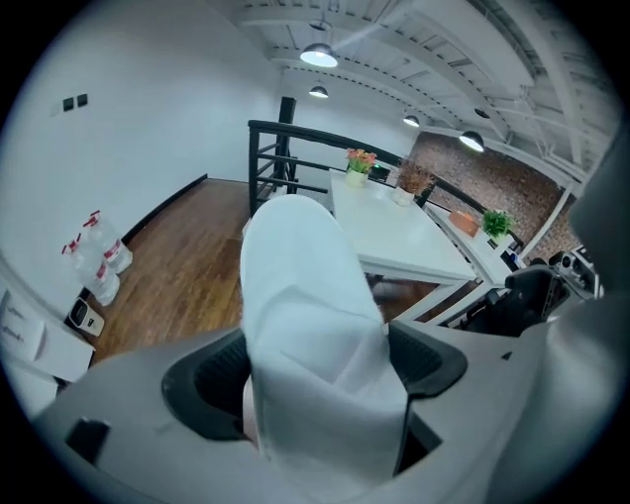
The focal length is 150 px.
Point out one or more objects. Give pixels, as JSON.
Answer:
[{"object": "slipper", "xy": [296, 286]}]

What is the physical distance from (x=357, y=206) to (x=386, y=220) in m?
0.129

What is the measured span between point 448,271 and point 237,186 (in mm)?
2653

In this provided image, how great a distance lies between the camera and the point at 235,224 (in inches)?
58.82

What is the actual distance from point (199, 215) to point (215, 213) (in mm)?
189

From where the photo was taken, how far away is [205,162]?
1930 mm

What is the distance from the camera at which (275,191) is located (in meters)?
1.926

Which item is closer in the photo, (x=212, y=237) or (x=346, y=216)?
(x=346, y=216)

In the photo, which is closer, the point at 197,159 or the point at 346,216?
the point at 346,216

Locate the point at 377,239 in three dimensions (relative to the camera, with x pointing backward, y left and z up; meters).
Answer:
(-0.428, -0.189, 0.039)

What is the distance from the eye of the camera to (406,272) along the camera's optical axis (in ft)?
1.380

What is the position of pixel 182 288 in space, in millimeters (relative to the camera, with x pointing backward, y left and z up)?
(-879, 972, -269)

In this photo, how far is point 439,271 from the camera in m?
0.405

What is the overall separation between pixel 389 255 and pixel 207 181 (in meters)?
2.900

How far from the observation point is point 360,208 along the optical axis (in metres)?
0.562

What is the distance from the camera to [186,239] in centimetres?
119.0

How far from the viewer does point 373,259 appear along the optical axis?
1.247ft

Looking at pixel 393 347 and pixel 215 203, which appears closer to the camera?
pixel 393 347
